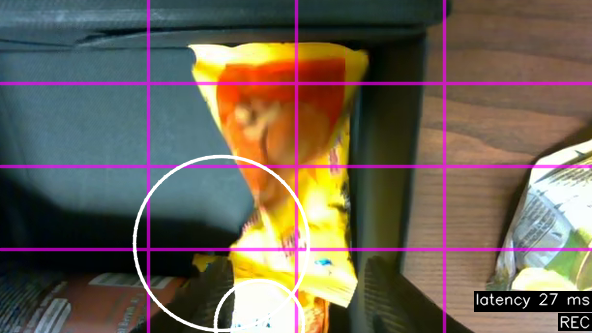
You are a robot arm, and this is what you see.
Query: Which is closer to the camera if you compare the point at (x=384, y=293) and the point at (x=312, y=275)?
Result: The point at (x=384, y=293).
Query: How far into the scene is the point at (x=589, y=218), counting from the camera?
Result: About 14.2 centimetres.
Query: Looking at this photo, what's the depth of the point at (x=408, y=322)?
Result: About 6.1 centimetres.
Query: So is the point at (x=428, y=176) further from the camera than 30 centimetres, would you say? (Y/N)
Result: N.
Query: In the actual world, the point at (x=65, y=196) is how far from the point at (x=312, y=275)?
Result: About 13.8 centimetres.
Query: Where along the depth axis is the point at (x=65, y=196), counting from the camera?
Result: About 16.7 centimetres.
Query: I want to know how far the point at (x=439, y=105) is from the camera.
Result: About 15.0 centimetres.
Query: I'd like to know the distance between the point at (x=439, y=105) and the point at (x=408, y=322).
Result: About 11.7 centimetres.
